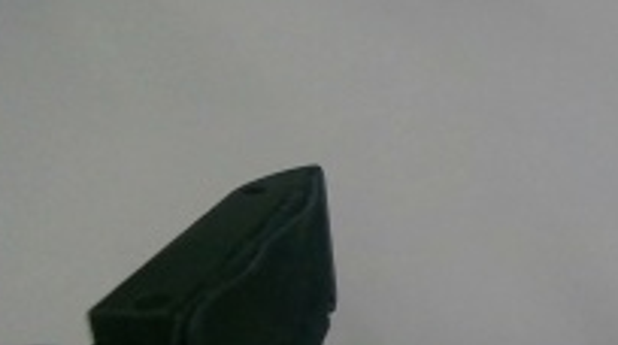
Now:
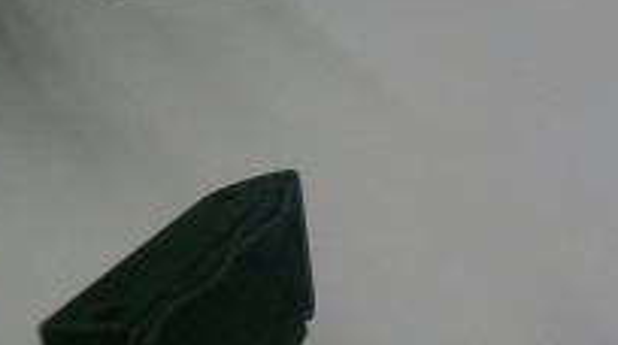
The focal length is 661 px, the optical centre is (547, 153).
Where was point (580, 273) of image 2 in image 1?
[589, 277]
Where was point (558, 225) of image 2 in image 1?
[569, 220]
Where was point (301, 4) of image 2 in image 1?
out of view
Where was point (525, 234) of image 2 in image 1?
[531, 229]
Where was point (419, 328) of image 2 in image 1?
[403, 335]
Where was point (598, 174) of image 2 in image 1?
[616, 162]
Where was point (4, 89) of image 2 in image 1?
out of view
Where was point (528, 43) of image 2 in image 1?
[547, 12]
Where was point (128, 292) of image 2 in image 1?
on the gripper
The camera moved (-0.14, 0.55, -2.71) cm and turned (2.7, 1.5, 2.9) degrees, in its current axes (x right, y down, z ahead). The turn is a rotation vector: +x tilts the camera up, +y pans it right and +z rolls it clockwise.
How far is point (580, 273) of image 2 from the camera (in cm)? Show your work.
Match in image 1: (589, 277)
Lens distortion: small
Without the rotation = (589, 277) rotated by (-2.7, -1.5, -2.9) degrees = (579, 307)
Parallax in y = 307 - 273 = 34 px
Pixels from centre = 307 - 153 = 154 px
Depth = (focal length * move down - pixels from centre * move ahead) / parallax = (661 * 0.55 - 154 * (-2.71)) / 34 = (363.55 - (-417.34)) / 34 = 780.89 / 34 = 23.0 cm
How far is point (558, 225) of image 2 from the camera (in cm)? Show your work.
Match in image 1: (569, 220)
Lens distortion: small
Without the rotation = (569, 220) rotated by (-2.7, -1.5, -2.9) degrees = (556, 251)
Parallax in y = 251 - 225 = 26 px
Pixels from centre = 251 - 153 = 98 px
Depth = (focal length * move down - pixels from centre * move ahead) / parallax = (661 * 0.55 - 98 * (-2.71)) / 26 = (363.55 - (-265.58)) / 26 = 629.13 / 26 = 24.2 cm
